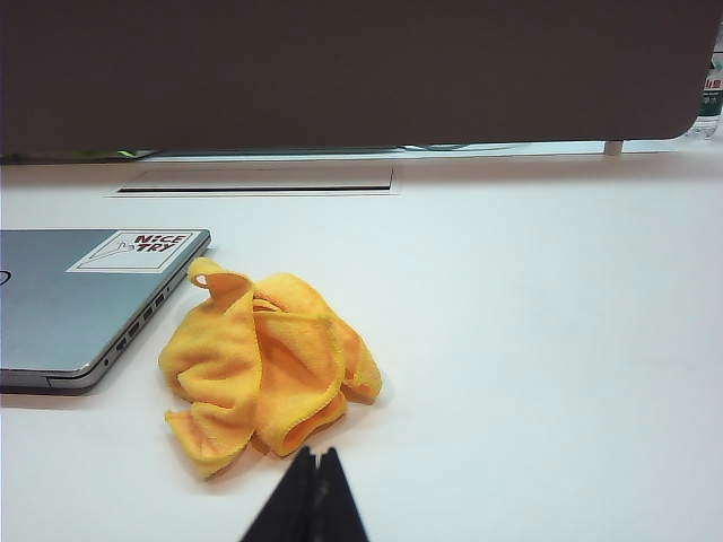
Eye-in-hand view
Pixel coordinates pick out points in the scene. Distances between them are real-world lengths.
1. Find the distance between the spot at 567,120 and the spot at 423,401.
0.554 meters
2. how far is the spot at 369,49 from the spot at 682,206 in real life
0.433 meters
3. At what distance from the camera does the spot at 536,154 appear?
0.772 meters
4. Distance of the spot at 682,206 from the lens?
0.578 meters
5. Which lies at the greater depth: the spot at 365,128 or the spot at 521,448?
The spot at 365,128
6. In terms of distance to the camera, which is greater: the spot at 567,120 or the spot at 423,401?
The spot at 567,120
